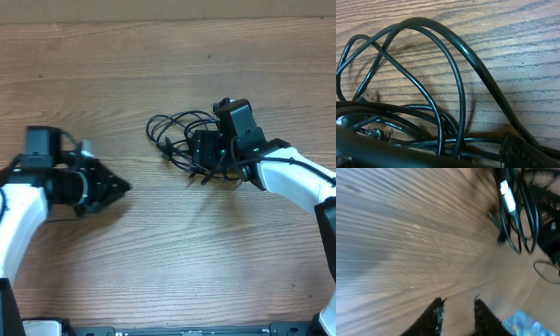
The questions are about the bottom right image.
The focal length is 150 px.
Right now, the white plug seen at (507, 196) is 15.8 cm from the gripper tips.
